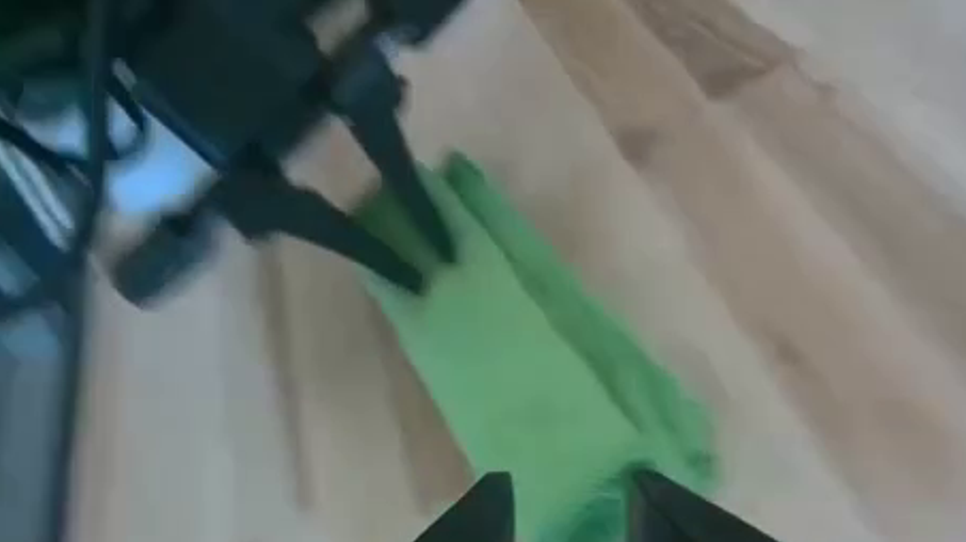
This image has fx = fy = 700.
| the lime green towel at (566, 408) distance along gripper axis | 116mm |
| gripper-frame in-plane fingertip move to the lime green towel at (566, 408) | 10mm to the right and 35mm down |
